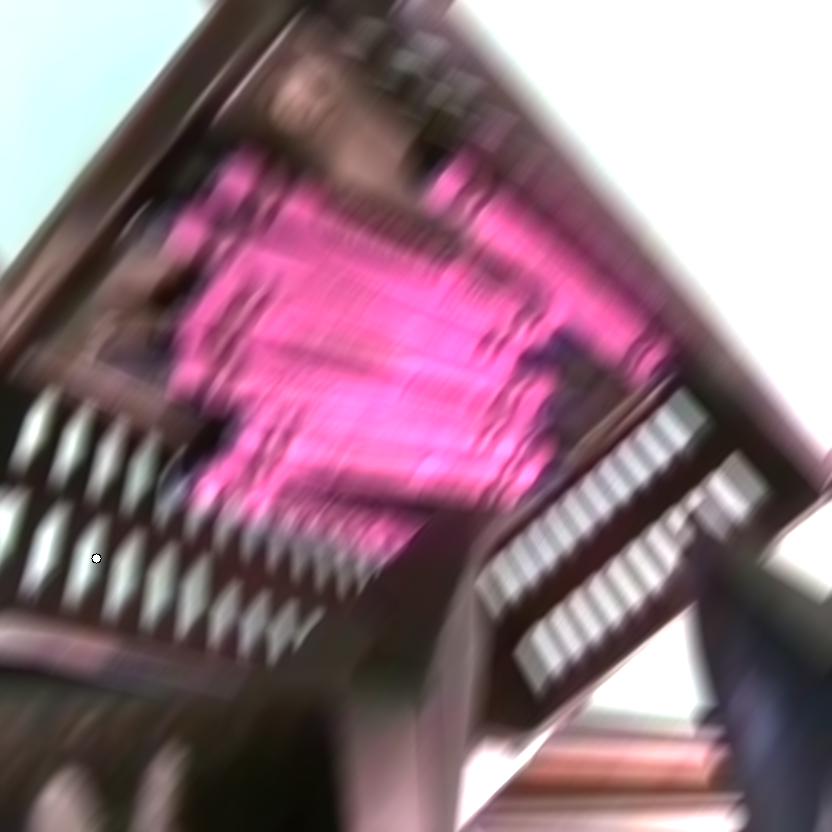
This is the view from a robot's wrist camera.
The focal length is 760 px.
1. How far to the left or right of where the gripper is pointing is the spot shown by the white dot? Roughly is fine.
8 cm left
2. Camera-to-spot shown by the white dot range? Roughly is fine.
13 cm
